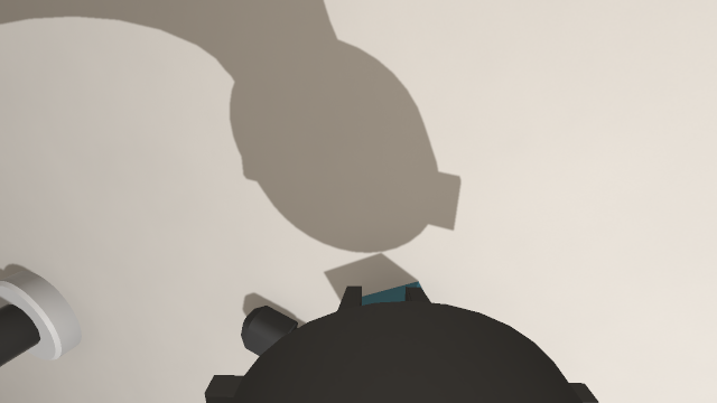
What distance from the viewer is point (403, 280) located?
16.7cm

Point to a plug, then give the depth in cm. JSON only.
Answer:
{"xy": [264, 328], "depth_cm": 19.0}

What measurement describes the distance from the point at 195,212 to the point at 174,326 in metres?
0.114

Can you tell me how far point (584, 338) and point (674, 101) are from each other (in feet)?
0.337

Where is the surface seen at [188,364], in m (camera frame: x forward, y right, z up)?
(0.266, -0.140, -0.134)

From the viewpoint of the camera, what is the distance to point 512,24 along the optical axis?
0.114 meters

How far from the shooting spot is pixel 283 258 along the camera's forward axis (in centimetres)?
18.9

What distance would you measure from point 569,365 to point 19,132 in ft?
1.234

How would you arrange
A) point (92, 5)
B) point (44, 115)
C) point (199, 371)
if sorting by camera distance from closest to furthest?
point (92, 5) < point (44, 115) < point (199, 371)

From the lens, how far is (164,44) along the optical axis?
0.166 metres

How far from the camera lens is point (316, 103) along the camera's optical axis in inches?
5.87

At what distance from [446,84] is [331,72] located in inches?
1.97

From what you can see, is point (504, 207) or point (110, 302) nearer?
point (504, 207)

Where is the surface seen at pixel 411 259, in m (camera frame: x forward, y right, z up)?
(0.161, 0.027, -0.029)

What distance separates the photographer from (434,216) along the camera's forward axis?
0.149 m

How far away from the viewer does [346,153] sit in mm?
153

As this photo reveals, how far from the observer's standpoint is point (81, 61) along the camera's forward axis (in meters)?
0.189

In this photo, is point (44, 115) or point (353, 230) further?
point (44, 115)
